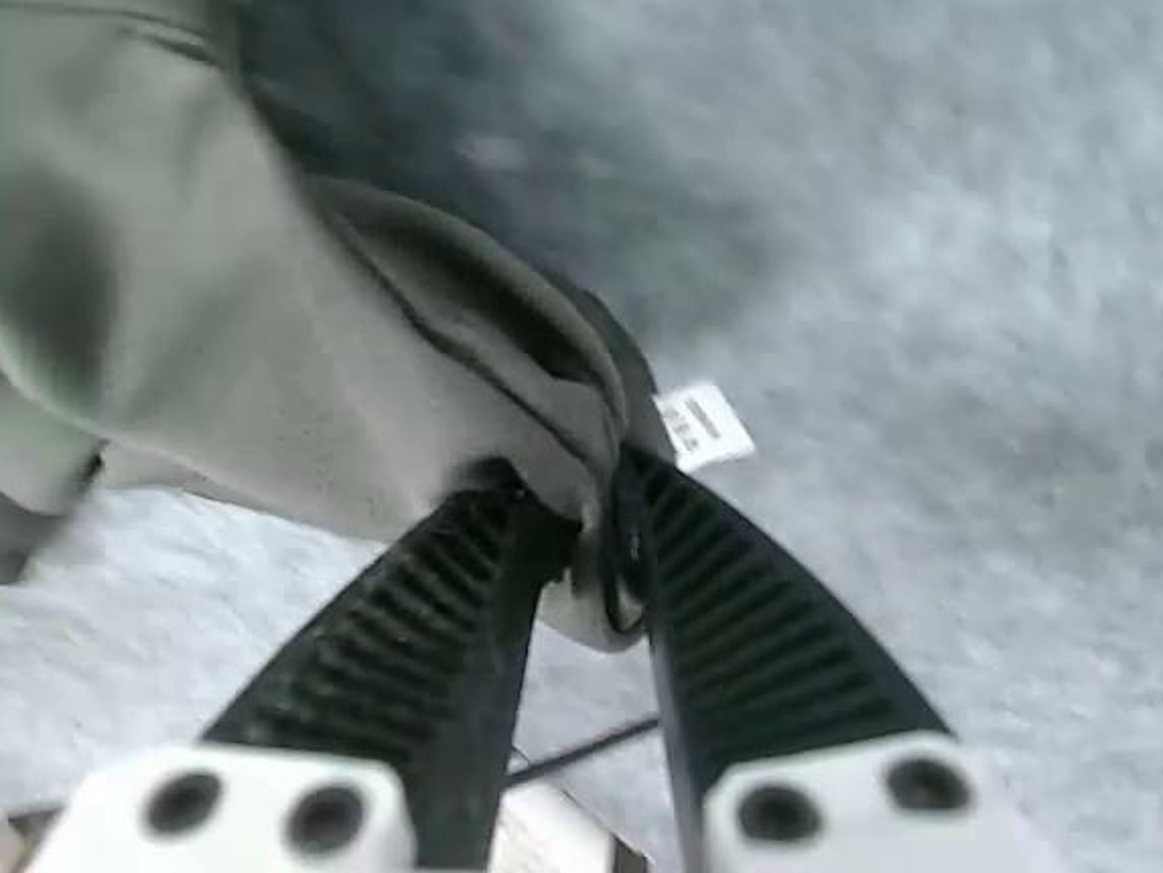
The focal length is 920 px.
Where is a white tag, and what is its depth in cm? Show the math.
Position in the image: (701, 423)
Opposite edges: (671, 436), (734, 414)
Size in pixels = sqrt((734 - 671)^2 + (436 - 414)^2) = 67 px
True size: about 1.5 cm
Depth = focal length * true size / size in pixels = 920 * 1.5 / 67 = 20.6 cm
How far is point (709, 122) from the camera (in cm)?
16.0
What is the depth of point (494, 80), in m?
0.160
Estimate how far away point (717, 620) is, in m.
0.100
